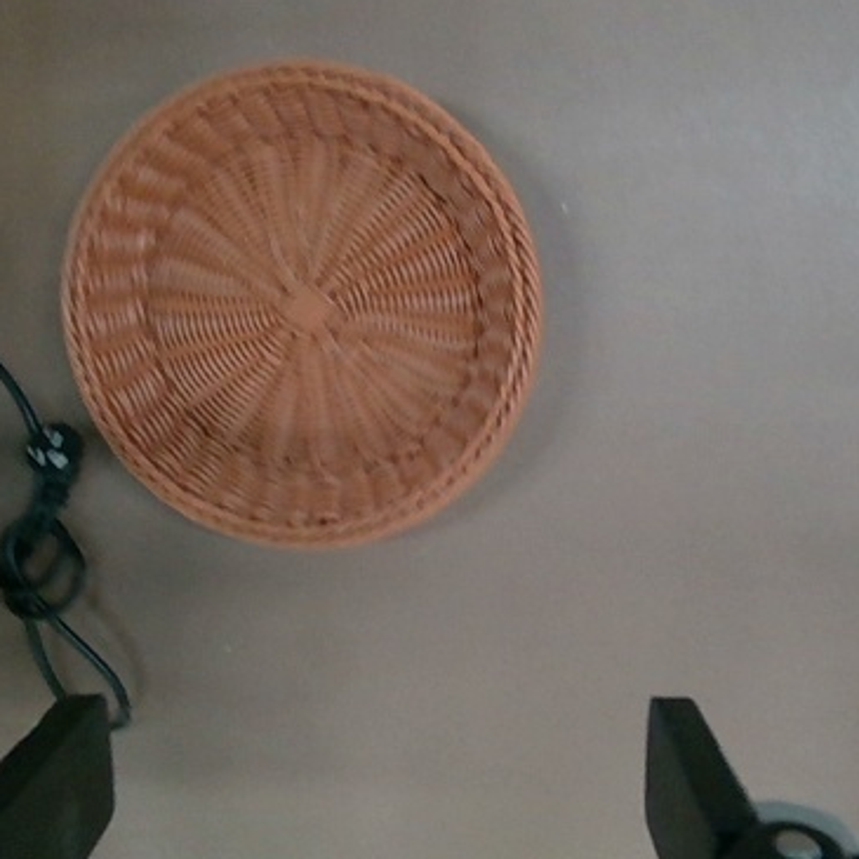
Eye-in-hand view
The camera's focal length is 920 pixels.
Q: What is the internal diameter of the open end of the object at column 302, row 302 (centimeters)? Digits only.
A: 27.2
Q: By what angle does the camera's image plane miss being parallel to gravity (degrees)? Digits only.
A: 79
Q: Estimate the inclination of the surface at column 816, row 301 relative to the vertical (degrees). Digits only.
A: 90
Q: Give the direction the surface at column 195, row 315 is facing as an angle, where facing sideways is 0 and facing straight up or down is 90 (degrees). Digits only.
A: 89
